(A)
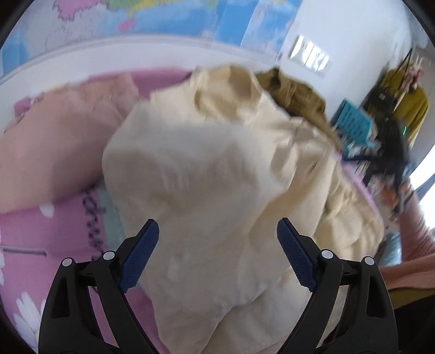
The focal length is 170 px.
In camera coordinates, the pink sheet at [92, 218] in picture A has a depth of 6.3 inches.
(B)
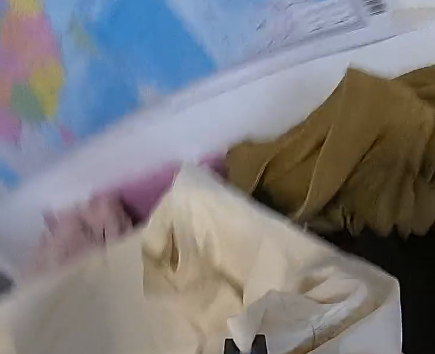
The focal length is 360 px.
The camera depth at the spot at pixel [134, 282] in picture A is 2.6 inches.
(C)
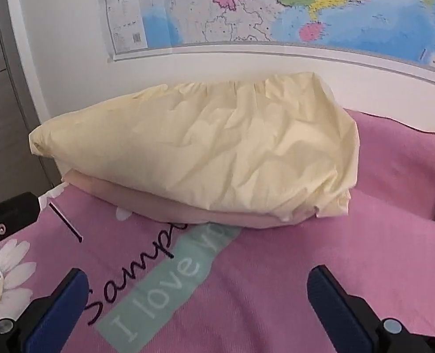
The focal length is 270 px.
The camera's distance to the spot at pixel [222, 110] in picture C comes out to 11.4 inches.
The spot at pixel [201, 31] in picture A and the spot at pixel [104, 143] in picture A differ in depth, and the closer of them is the spot at pixel [104, 143] in picture A.
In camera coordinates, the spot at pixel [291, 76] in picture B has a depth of 11.3 inches.
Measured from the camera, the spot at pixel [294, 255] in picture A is 3.2 inches away.
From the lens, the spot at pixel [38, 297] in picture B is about 15.6 inches away.
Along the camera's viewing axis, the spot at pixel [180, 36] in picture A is 10.1 inches out.
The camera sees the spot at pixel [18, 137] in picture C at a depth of 40.3 inches.
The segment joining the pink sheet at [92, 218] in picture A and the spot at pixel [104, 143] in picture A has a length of 3.8 inches.
